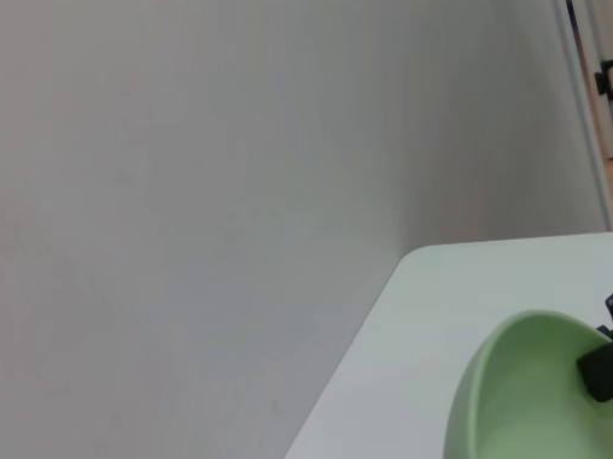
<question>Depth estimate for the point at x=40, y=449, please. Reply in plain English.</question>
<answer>From the viewpoint of this photo, the point at x=40, y=449 is 40.5 centimetres away.</answer>
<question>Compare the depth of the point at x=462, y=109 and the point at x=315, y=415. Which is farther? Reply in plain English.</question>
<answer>Of the point at x=462, y=109 and the point at x=315, y=415, the one farther from the camera is the point at x=462, y=109.</answer>
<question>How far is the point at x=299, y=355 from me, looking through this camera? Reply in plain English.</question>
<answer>The z-distance from the camera to the point at x=299, y=355 is 64.0 centimetres.</answer>
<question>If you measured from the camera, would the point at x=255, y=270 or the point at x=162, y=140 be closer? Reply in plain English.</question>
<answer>In the comparison between the point at x=255, y=270 and the point at x=162, y=140, the closer to the camera is the point at x=162, y=140.</answer>
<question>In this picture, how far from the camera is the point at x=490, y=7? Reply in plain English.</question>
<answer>The estimated depth of the point at x=490, y=7 from the camera is 119.4 centimetres.</answer>
